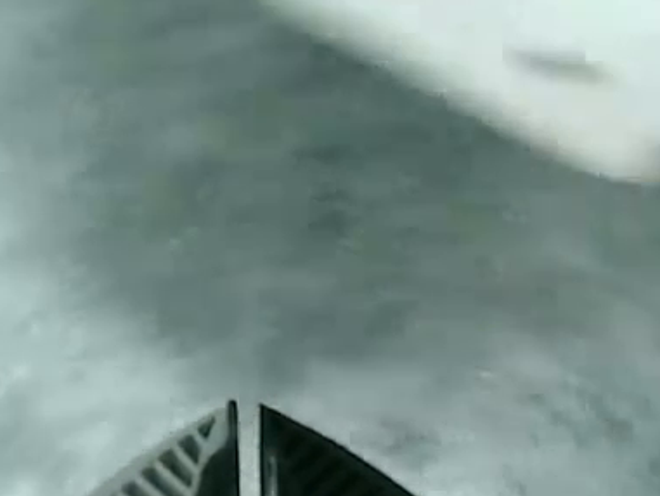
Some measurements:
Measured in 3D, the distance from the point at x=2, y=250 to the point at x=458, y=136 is 7.3 centimetres.
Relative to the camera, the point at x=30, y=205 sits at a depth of 12.2 centimetres.
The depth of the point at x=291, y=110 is 11.5 centimetres.
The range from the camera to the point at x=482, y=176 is 11.7 centimetres.
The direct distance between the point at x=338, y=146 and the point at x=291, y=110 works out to 0.9 centimetres.
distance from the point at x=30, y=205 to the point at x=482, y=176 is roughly 6.9 centimetres
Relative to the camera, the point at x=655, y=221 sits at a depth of 11.8 centimetres.
